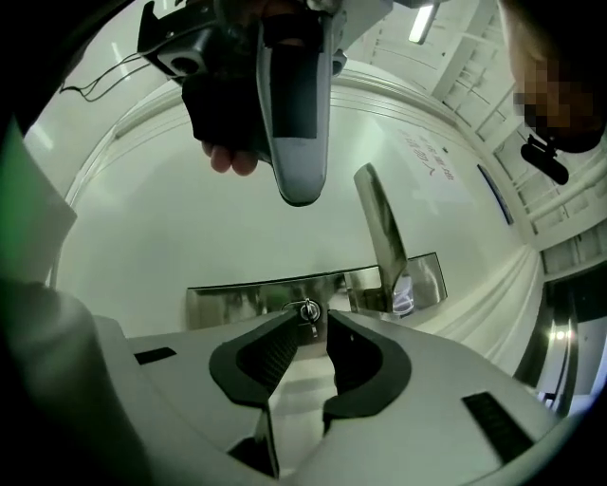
Q: Where along the depth axis is the point at column 198, row 279, counting from the camera?
A: Looks like 0.129 m.
Q: how far away is the lock plate @ column 238, row 299 from the camera in this shot
A: The depth is 0.125 m.
Q: Say the depth of the key @ column 308, row 310.
A: Depth: 0.125 m.
Q: What's the spatial distance between the lock plate @ column 238, row 299 and the key @ column 308, row 310?
A: The distance is about 0.068 m.
Q: Looking at this photo, what's the depth of the point at column 390, row 211?
A: 0.103 m from the camera.
Q: Kindly provide the distance between the point at column 305, row 262 and the point at column 390, row 211.
A: About 0.092 m.
Q: Is it more than 0.07 m from the camera to the point at column 292, row 223? Write 1 for yes and 0 for no.
A: 1
